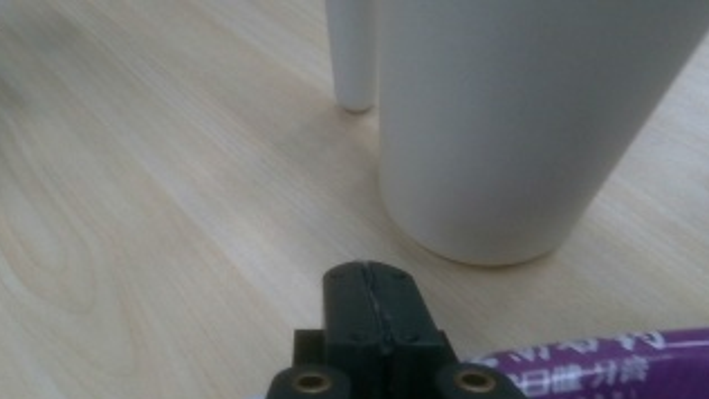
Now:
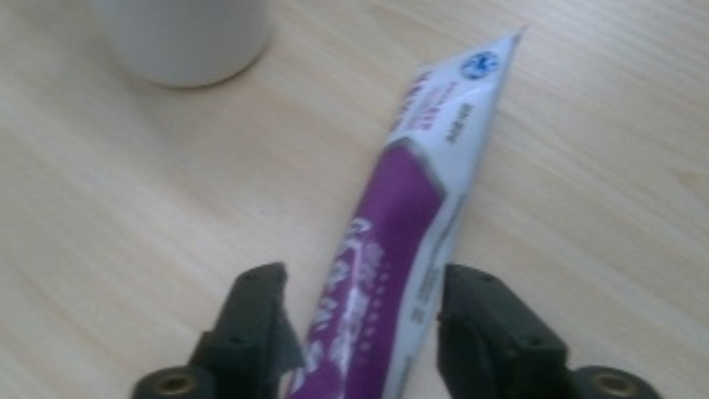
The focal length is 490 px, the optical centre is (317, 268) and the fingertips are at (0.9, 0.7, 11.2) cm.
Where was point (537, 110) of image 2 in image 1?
out of view
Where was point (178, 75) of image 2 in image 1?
[453, 250]
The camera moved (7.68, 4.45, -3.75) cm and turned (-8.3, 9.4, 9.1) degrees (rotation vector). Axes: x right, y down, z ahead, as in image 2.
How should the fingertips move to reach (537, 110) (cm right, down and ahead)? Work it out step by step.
Match in image 1: out of view, so can't triangulate
Depth ≈ 19.7 cm
Right of the camera = (x − centre x) × depth / focal length = (537 − 317) × 19.7 / 490 = 8.8 cm
Down from the camera = (y − centre y) × depth / focal length = (110 − 268) × 19.7 / 490 = -6.4 cm
From the fingertips = (right, down, depth) − fingertips = (8.8, -6.4, 19.7) − (0.9, 0.7, 11.2) = (7.9, -7.1, 8.5) cm
Would the fingertips close on that exact spot? no
